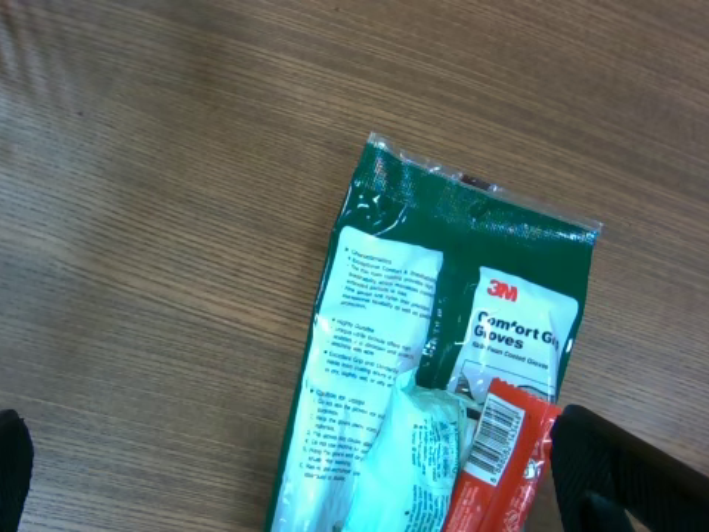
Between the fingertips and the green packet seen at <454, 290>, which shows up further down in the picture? the fingertips
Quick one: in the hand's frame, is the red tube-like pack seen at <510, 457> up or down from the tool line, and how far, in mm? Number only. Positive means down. 76
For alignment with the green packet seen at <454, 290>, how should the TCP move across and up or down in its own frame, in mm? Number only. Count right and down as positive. [73, 39]
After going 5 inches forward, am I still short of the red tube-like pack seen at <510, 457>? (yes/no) no
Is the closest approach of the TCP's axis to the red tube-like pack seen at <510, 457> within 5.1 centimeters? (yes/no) no
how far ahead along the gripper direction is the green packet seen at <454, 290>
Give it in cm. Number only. 13.1
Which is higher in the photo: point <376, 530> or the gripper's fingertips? the gripper's fingertips
